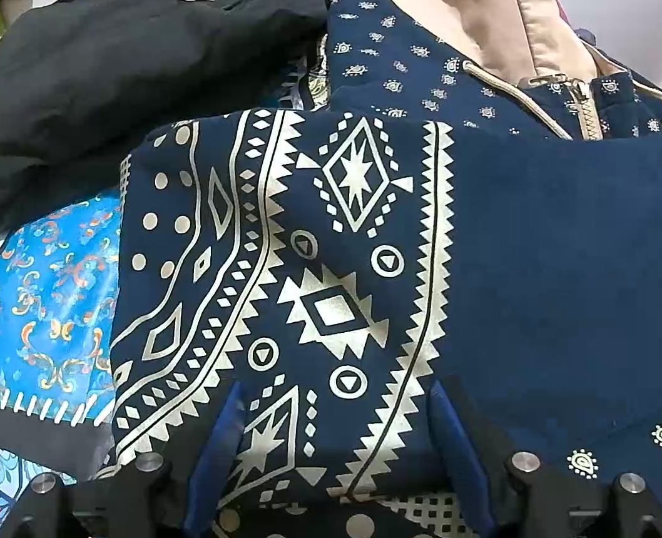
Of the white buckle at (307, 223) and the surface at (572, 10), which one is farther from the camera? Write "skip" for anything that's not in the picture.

skip

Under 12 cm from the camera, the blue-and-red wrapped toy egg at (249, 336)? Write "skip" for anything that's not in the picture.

skip

